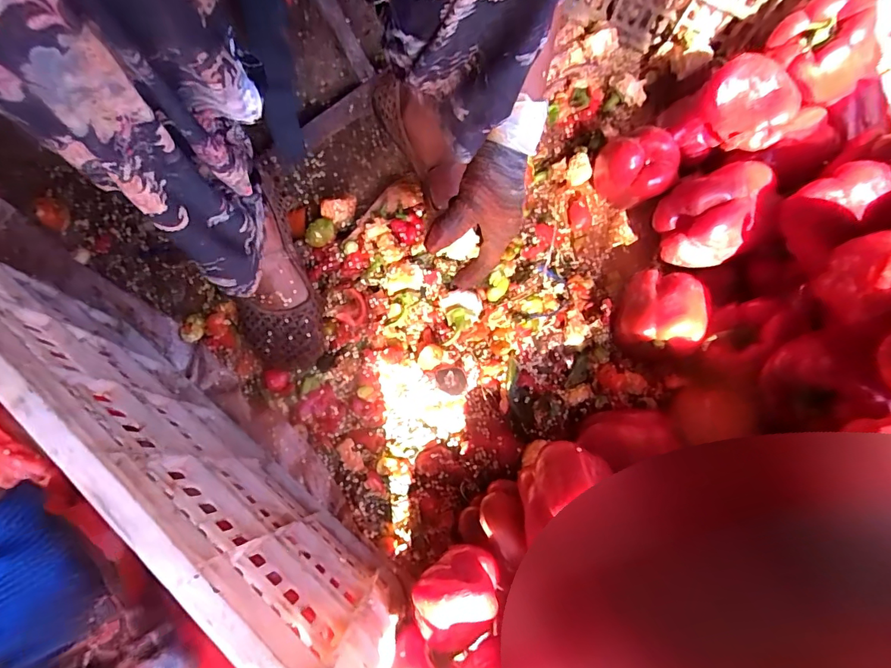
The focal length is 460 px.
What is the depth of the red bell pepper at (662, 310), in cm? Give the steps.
Edge pixels: (615, 311), (710, 310)
True span ≈ 10.5 cm
Apparent span = √((710 − 615)² + (311 − 310)²) = 95 px
Depth = focal length × true span ÷ apparent span = 460 × 10.5 ÷ 95 = 50.8 cm
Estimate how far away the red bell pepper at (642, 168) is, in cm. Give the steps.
Edge pixels: (593, 186), (679, 147)
True span ≈ 11.2 cm
Apparent span = √((679 − 593)² + (186 − 147)²) = 94 px
Depth = focal length × true span ÷ apparent span = 460 × 11.2 ÷ 94 = 54.8 cm
